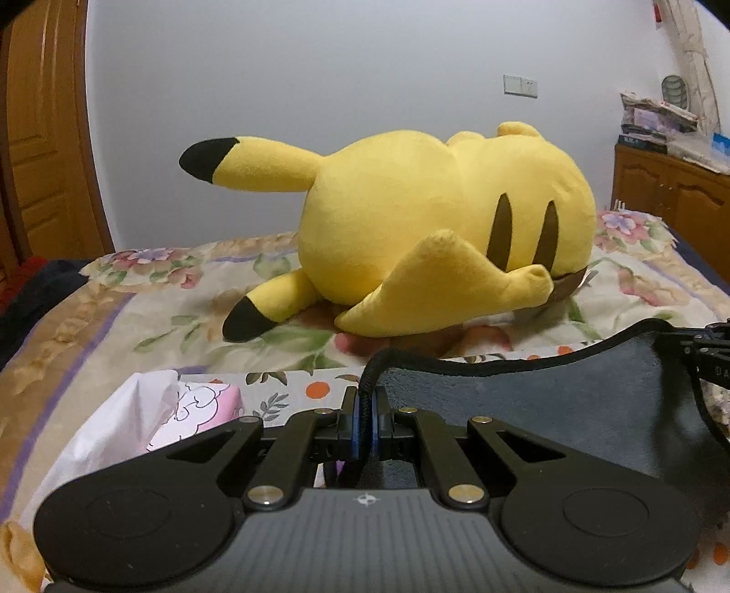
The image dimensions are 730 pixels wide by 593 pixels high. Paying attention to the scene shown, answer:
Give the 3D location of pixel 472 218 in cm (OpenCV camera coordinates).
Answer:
(11.1, -10.4, 34.2)

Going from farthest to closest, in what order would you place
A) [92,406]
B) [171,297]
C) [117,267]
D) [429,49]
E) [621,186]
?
1. [621,186]
2. [429,49]
3. [117,267]
4. [171,297]
5. [92,406]

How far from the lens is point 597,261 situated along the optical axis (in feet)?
1.737

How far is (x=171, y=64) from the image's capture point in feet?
3.149

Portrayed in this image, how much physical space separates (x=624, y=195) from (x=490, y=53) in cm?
96.0

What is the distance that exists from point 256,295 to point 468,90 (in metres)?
1.312

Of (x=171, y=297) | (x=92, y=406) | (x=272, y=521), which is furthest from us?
(x=171, y=297)

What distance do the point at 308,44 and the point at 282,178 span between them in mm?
1160

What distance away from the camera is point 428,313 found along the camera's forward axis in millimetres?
312

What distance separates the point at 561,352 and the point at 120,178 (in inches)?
69.48

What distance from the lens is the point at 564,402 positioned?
20.2cm

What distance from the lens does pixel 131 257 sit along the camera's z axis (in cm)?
58.1

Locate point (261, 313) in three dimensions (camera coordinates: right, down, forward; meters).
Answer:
(-0.130, -0.003, 0.399)

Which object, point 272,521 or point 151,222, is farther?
point 151,222

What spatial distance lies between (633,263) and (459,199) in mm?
469

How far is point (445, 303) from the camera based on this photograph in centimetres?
30.2

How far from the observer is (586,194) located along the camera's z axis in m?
0.336

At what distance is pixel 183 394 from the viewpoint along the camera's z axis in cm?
19.9

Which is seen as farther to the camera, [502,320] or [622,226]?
[622,226]

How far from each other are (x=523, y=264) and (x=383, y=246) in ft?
0.546

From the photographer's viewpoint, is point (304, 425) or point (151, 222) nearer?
point (304, 425)

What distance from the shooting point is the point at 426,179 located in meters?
0.331

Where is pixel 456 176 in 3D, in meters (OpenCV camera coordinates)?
(0.097, -0.155, 0.347)
